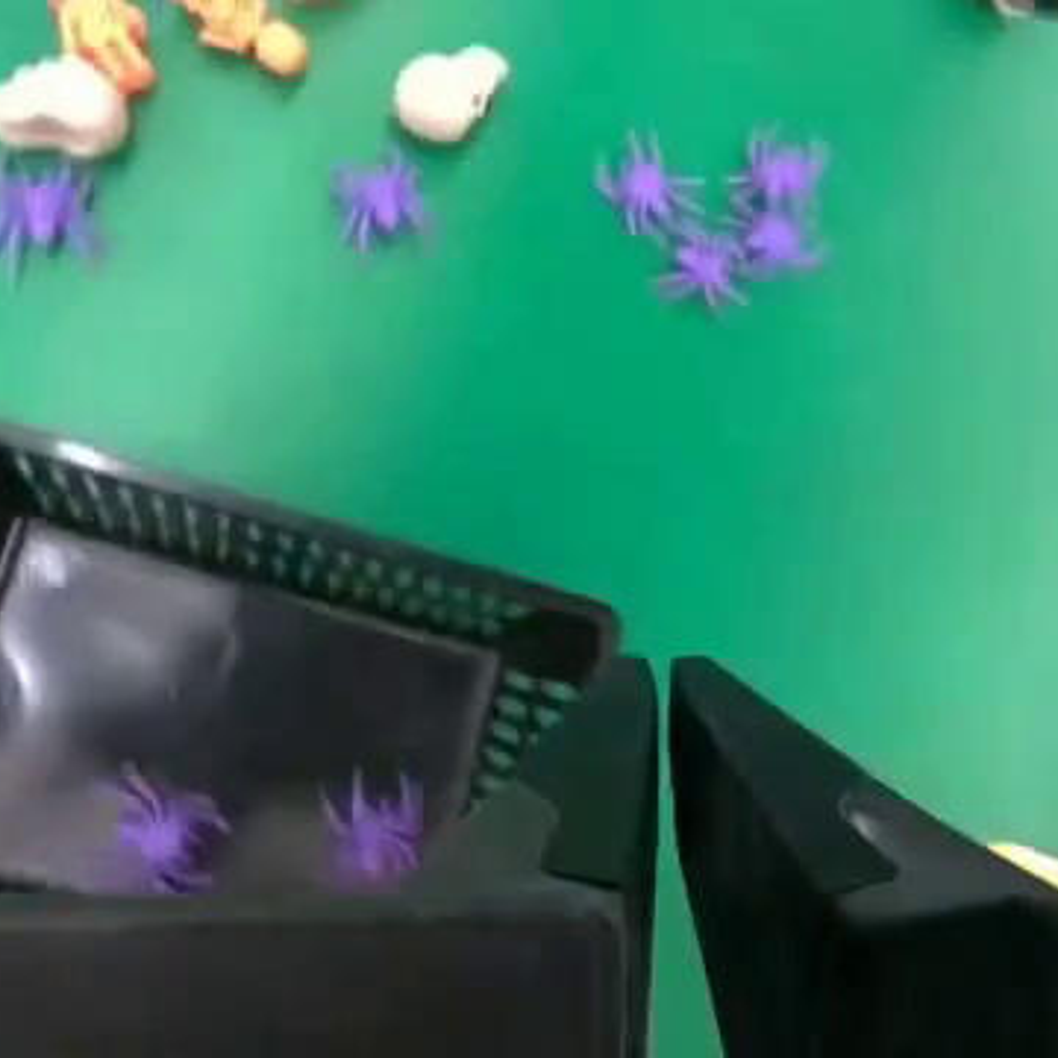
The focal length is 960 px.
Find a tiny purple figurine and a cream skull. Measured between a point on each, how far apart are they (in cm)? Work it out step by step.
Tiny purple figurine: pixel (377, 192), depth: about 26.6 cm
Cream skull: pixel (442, 86), depth: about 26.0 cm
Difference across the image: about 3.3 cm
Depth difference = 26.6 - 26.0 = 0.6 cm
Straight-line distance = sqrt(difference across the image^2 + depth difference^2) = sqrt(3.3^2 + 0.6^2) = 3.4 cm
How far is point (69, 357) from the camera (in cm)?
24.2
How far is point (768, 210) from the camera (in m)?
0.30
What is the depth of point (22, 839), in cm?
22.0
